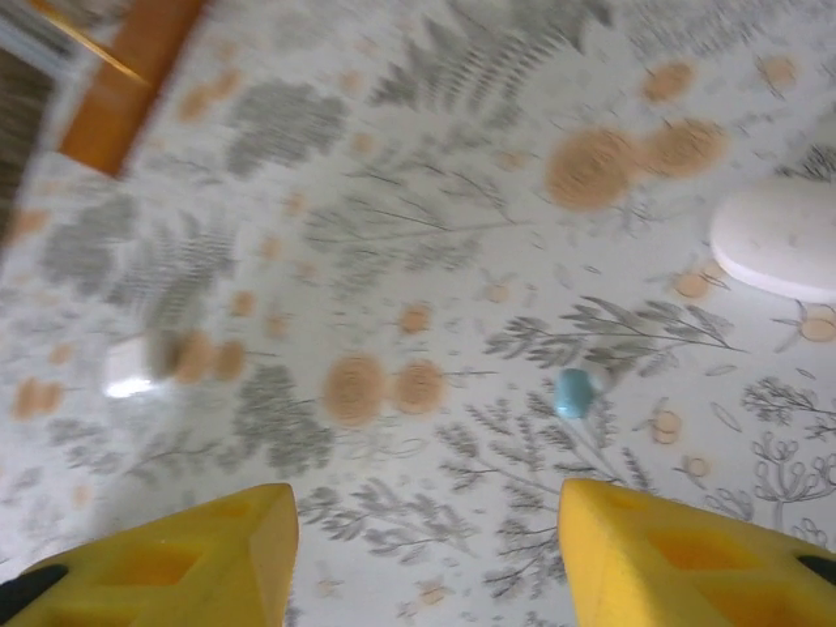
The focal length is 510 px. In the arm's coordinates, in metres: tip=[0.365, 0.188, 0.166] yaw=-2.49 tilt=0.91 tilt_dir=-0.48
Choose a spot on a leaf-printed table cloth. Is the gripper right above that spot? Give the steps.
Leaf-printed table cloth: pixel (389, 212)
Going straight down, the gripper lands at: (593, 503)
Offset right in the image ≈ -0.099 m
Offset up in the image ≈ 0.169 m
Image right, in the arm's axes = (cos(yaw), sin(yaw)) = (cos(-2.49), sin(-2.49)) = (-0.795, -0.606)
Image up, in the arm's axes = (-sin(yaw), cos(yaw)) = (0.606, -0.795)
Move = offset right × image right + offset up × image up = -0.099 × (-0.795, -0.606) + 0.169 × (0.606, -0.795) = (0.181, -0.074) m
Goal = tip + move = (0.365, 0.188) + (0.181, -0.074) = (0.546, 0.114) m
Distance to move = √(0.181² + (-0.074)²) = 0.196 m
Lined up (within 0.02 m)? 0.196 ≥ 0.02, so no
